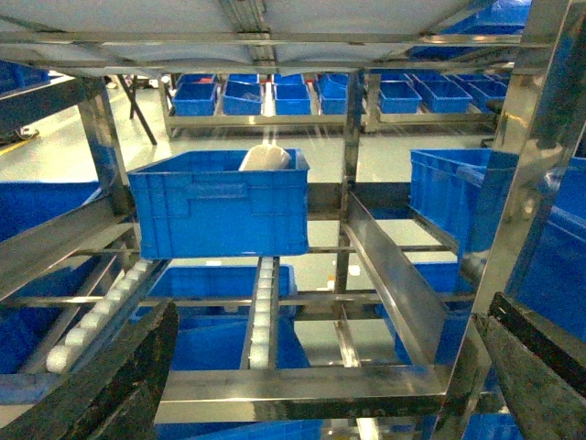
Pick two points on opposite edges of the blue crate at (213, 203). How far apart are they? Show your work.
Real span ≈ 30.0 cm
Edges: (136, 206), (307, 201)
Apparent span = √((307 − 136)² + (206 − 201)²) = 171 px
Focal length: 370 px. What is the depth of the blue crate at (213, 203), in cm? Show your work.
Distance from the camera = focal length × real span / apparent span = 370 × 30.0 / 171 = 64.9 cm
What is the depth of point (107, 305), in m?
0.55
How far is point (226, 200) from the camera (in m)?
0.65
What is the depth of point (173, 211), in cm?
65.0
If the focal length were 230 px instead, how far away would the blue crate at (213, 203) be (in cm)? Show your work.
Distance from the camera = focal length × real span / apparent span = 230 × 30.0 / 171 = 40.4 cm
